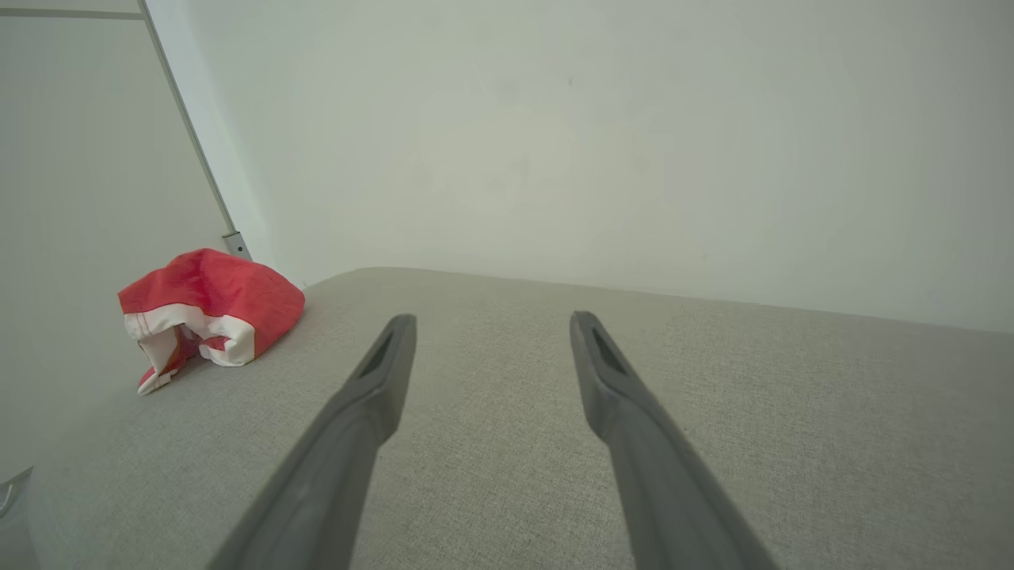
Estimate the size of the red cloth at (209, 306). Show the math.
Real span ≈ 13.7 cm
Endpoints: (193, 251), (227, 365)
Apparent span = √((227 − 193)² + (365 − 251)²) = 119 px
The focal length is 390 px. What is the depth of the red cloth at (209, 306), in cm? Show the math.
Distance = focal length × real span ÷ apparent span = 390 × 13.7 ÷ 119 = 44.9 cm
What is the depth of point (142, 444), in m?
0.346
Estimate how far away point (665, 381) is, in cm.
28.7
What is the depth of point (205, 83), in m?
0.955
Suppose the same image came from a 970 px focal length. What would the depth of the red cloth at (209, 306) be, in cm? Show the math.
Distance = focal length × real span ÷ apparent span = 970 × 13.7 ÷ 119 = 111.7 cm
